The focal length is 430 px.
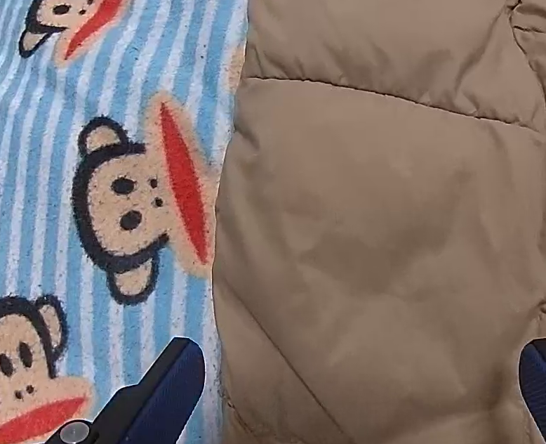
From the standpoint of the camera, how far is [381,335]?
0.119 m

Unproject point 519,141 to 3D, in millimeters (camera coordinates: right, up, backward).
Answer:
(76, 26, -118)

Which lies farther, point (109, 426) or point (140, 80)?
point (140, 80)

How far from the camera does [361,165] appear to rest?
0.394ft

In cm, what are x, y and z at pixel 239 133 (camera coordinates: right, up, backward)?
(-1.1, 2.7, -13.2)

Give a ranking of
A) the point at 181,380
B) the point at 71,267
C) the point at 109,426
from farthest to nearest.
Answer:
the point at 71,267 > the point at 181,380 > the point at 109,426

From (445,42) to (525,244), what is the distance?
0.069 metres

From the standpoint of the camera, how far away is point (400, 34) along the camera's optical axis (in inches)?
4.76

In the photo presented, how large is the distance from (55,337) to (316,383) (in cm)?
12.8

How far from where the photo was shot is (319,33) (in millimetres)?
123

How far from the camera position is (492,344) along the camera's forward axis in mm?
117

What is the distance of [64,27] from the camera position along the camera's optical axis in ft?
0.663

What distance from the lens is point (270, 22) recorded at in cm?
12.8

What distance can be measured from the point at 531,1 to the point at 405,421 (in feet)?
0.542

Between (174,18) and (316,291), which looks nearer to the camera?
(316,291)

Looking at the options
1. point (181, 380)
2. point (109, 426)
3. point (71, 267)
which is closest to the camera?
point (109, 426)

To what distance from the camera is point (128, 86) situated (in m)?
0.193

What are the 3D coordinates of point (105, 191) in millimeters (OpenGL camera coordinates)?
(-77, 14, -187)

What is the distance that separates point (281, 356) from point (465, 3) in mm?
133

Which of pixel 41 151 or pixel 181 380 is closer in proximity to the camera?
pixel 181 380

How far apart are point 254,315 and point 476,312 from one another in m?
0.067

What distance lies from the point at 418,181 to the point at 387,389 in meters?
0.062

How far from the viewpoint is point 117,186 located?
188 millimetres
